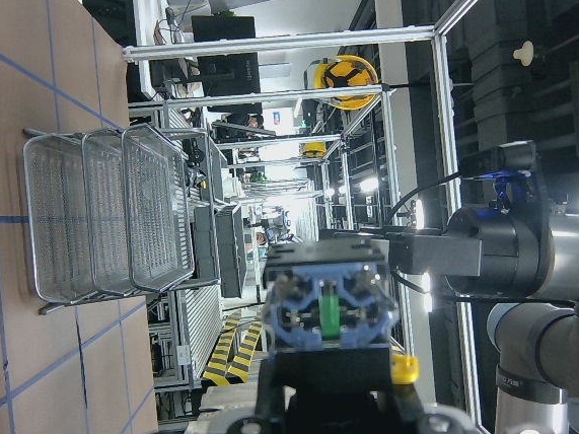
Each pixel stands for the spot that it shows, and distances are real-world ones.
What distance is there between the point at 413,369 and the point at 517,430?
0.110 feet

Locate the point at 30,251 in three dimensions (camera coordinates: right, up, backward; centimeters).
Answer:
(-39.5, -5.4, -72.1)

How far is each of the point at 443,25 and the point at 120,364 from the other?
118.7cm

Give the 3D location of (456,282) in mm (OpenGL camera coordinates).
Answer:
(129, -51, -363)

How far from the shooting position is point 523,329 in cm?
50.1

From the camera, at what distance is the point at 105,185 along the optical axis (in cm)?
81.7

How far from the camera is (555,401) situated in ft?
1.61

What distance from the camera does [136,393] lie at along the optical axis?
1179 millimetres

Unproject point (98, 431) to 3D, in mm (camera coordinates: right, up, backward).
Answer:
(-374, -421, -923)

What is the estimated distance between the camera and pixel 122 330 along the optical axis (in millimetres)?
1118

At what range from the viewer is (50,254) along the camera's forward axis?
743 millimetres

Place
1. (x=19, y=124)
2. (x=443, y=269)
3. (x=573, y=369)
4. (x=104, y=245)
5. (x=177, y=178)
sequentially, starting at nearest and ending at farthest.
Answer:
(x=443, y=269) < (x=573, y=369) < (x=19, y=124) < (x=104, y=245) < (x=177, y=178)

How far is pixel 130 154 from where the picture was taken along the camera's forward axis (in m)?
0.76

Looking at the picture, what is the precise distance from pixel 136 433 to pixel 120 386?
0.17 metres

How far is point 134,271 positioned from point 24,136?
0.27 metres

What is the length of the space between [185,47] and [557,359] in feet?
3.93

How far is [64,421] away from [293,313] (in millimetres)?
813

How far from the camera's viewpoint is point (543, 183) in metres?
0.37

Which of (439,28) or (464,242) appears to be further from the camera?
(439,28)

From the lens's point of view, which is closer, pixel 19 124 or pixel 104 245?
pixel 19 124

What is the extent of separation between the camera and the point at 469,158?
1.406ft

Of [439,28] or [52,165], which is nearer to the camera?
[52,165]

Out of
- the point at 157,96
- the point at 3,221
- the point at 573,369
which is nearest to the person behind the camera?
the point at 573,369
